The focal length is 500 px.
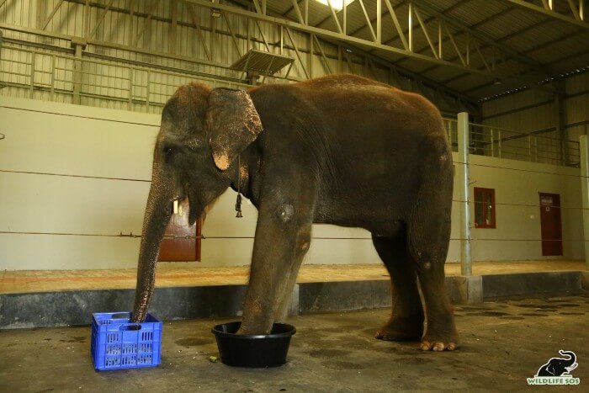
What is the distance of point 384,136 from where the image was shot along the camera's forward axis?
169 inches

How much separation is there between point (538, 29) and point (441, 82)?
620 centimetres

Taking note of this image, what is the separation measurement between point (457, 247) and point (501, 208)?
217 cm

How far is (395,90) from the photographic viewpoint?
4695 millimetres

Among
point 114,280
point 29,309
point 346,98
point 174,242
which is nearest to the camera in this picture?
point 346,98

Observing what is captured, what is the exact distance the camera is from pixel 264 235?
3.65 meters

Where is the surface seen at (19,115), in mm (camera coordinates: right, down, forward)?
(-5041, -1482, 9242)

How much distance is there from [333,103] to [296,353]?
213 cm

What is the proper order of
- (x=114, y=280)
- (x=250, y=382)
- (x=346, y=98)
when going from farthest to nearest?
1. (x=114, y=280)
2. (x=346, y=98)
3. (x=250, y=382)

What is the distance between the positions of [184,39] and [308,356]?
16.8 m

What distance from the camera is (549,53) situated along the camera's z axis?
2002cm

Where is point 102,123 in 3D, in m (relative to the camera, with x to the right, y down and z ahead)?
(-3.82, -1.45, 10.01)

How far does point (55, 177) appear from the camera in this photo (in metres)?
9.48

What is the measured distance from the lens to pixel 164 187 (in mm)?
3877

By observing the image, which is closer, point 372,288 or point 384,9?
point 372,288

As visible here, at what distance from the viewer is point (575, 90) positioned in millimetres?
21625

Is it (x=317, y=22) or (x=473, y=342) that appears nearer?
(x=473, y=342)

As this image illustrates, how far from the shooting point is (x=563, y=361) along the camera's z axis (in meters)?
3.93

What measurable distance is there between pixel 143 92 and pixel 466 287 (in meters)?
13.5

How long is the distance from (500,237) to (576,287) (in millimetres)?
5375

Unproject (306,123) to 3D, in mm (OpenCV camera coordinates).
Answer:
(98, -585, 4027)

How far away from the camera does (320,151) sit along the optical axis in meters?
4.05

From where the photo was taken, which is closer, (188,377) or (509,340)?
(188,377)
